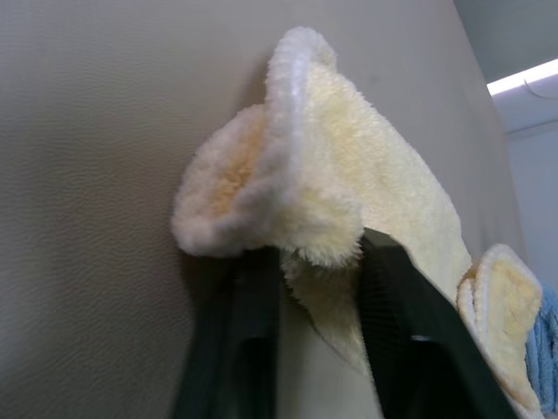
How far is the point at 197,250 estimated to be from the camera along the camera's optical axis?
76 millimetres

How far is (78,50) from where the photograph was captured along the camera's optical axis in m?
0.07

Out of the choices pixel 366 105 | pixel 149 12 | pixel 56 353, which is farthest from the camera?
pixel 366 105

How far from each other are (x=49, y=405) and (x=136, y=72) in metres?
0.07

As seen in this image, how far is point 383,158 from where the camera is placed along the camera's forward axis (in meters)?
0.13

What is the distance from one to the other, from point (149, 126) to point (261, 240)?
38 mm

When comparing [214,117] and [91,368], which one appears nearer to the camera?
[91,368]

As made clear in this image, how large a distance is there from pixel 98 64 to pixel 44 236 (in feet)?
0.13

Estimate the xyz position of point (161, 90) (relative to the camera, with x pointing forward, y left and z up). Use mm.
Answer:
(85, 29, 30)

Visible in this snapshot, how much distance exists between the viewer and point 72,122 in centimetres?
7.0

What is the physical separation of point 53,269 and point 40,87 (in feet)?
0.12

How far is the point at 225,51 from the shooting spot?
4.10 inches

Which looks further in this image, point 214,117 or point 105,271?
point 214,117

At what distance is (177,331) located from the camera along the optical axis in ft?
0.26

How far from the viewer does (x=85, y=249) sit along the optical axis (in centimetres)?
6.8

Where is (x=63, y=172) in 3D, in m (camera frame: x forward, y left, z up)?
(0.067, 0.043, 0.008)

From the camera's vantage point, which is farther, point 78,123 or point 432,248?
point 432,248

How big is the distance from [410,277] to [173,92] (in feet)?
0.24

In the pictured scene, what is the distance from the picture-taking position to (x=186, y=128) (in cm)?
8.8

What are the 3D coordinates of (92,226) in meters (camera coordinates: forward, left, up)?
(0.070, 0.038, -0.003)

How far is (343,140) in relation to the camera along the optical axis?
0.11 m

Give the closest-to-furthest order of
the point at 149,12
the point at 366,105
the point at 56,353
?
1. the point at 56,353
2. the point at 149,12
3. the point at 366,105

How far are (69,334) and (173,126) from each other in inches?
2.01
